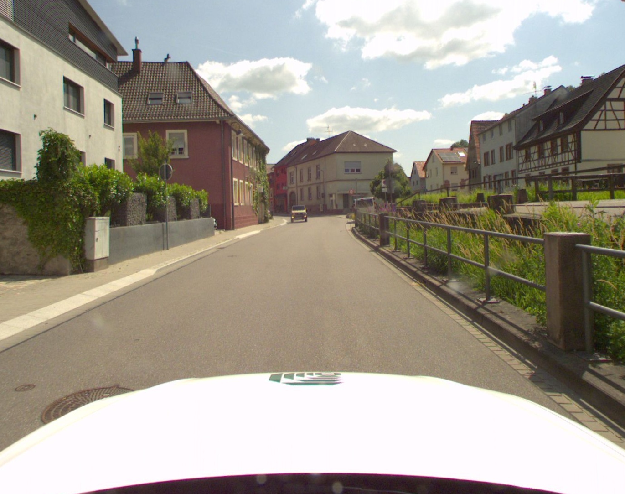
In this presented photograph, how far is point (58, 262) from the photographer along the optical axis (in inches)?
387

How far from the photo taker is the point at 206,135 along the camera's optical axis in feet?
93.0

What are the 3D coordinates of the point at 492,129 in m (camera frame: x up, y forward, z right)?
(14.52, 54.82, 22.39)

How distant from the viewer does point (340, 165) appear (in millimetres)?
62101

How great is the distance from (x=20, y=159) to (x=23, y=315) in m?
10.6

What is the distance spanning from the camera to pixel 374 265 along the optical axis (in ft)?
37.0

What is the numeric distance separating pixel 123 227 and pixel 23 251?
307 centimetres

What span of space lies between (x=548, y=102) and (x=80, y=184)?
49.4 meters

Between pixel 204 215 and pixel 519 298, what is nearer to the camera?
pixel 519 298

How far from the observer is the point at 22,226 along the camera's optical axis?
9.52 m

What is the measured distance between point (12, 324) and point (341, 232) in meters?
19.1

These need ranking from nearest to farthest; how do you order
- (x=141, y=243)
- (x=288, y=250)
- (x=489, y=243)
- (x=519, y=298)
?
(x=519, y=298)
(x=489, y=243)
(x=141, y=243)
(x=288, y=250)

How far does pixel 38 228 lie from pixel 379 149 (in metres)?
57.3

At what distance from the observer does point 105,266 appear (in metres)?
11.0

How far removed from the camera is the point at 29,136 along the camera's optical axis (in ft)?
48.2

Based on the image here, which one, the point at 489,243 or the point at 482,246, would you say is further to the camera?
the point at 489,243

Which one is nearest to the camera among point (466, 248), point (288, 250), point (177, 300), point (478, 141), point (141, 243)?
point (177, 300)

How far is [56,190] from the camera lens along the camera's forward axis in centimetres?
956

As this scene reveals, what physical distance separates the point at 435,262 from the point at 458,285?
1.58 metres

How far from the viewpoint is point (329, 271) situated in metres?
10.4

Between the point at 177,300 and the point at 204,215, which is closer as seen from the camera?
the point at 177,300

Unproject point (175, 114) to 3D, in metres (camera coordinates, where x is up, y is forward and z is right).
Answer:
(8.58, 28.01, -9.00)

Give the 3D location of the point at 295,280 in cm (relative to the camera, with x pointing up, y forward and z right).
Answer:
(-65, 912, -36)
